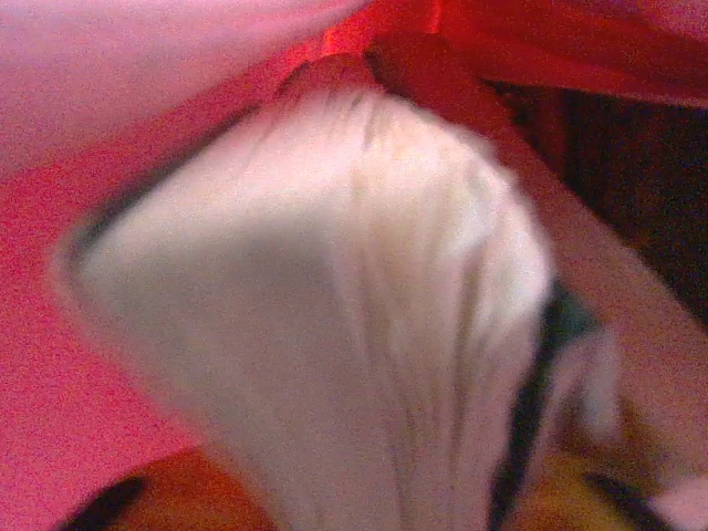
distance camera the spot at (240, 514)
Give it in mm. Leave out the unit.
58
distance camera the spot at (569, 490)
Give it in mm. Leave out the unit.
60
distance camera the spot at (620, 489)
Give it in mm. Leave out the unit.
59
